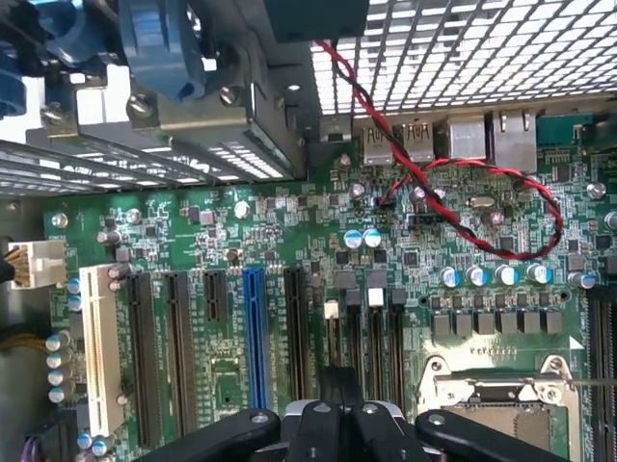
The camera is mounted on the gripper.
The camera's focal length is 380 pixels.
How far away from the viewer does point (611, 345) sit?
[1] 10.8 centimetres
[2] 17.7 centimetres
[2]
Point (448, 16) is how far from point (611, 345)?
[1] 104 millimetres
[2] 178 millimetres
[2]
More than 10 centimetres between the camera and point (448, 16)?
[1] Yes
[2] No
[2]
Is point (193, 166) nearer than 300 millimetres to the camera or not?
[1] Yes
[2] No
[1]
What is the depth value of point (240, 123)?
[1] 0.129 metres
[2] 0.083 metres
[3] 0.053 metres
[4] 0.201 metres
[2]
